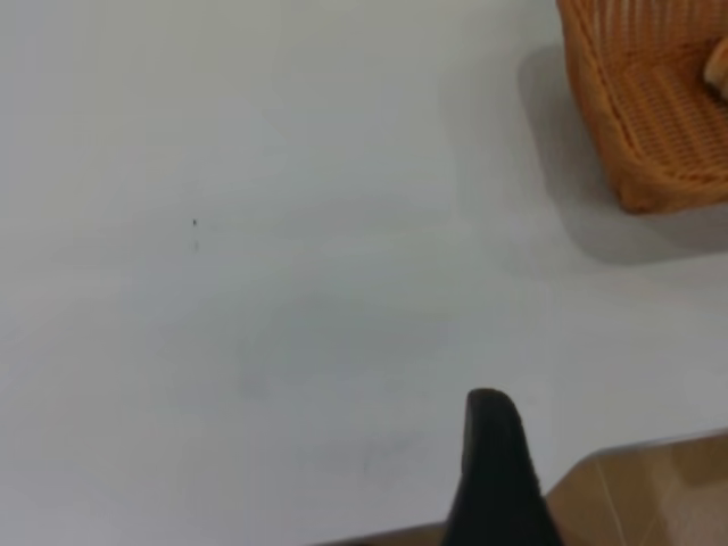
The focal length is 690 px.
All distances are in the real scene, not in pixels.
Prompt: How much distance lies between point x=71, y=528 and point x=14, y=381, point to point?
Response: The distance is about 10.3 centimetres.

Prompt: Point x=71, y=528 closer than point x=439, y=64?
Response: yep

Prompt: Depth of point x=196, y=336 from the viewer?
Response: The depth is 45.6 centimetres.

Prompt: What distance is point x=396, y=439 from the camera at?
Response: The depth is 42.2 centimetres.

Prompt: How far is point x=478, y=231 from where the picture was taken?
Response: 49.0 centimetres, roughly.

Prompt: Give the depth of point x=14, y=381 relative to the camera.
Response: It's 44.5 centimetres away.

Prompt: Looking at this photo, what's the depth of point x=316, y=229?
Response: That's 49.2 centimetres.

